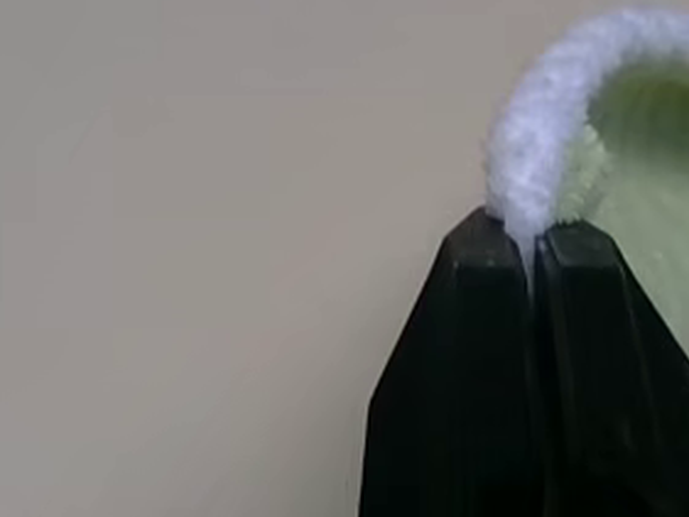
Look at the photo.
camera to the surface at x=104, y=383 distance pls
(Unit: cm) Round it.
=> 34cm.
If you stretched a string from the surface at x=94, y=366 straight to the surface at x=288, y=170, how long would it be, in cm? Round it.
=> 10cm.
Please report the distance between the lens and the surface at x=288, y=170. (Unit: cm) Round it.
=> 36cm.
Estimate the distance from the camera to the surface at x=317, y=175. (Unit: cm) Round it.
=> 36cm.
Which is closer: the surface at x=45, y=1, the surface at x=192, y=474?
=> The surface at x=192, y=474.
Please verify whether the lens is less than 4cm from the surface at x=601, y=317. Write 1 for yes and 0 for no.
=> 0
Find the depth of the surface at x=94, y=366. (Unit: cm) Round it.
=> 34cm.
